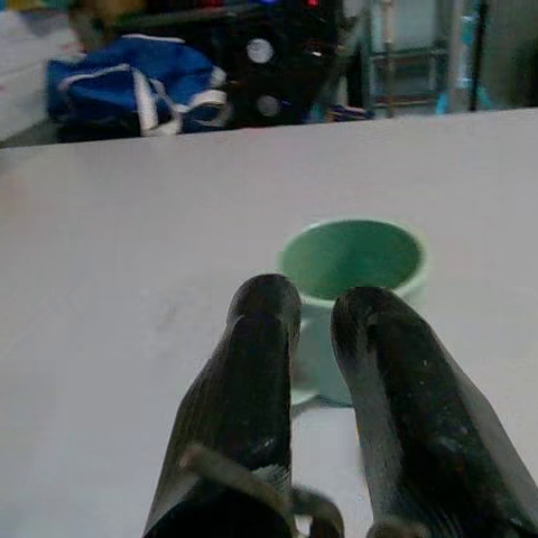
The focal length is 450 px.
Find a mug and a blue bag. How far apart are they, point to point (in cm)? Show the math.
Mug: at (334, 257), depth ≈ 27.0 cm
Blue bag: at (150, 84), depth ≈ 80.1 cm
Offset in the image plane ≈ 41.7 cm
Depth offset = 80.1 - 27.0 = 53.1 cm
Straight-line distance = √(offset in the image plane² + depth offset²) = √(41.7² + 53.1²) = 67.5 cm
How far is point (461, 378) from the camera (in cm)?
6.7
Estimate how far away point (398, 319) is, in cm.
7.8
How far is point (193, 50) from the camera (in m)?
0.86
